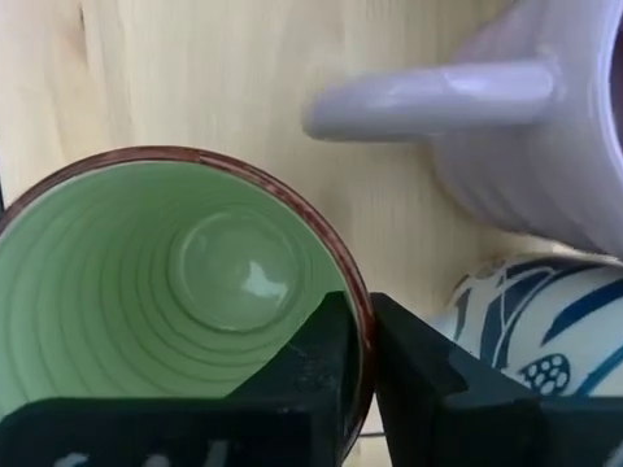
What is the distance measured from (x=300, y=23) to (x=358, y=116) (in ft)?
0.349

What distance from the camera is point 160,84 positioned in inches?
7.09

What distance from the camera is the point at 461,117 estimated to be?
8.1cm

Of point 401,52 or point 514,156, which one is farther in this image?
point 401,52

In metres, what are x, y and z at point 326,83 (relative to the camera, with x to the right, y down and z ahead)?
(0.006, -0.064, 0.180)

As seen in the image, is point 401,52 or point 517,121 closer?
point 517,121

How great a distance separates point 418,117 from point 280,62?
0.112 metres

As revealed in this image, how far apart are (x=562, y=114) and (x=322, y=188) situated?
11.7 centimetres

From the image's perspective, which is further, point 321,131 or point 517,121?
point 321,131

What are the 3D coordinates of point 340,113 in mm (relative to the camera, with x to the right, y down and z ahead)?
(7, -27, 95)

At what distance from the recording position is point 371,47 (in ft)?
0.582

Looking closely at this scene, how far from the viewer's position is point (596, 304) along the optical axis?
0.330ft

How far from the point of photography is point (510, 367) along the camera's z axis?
0.109 metres

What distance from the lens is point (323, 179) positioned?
0.186 metres

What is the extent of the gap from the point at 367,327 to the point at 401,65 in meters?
0.130

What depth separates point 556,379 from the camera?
0.307 ft

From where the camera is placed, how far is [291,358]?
0.070 meters

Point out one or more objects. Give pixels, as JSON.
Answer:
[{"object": "green mug", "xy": [162, 292]}]
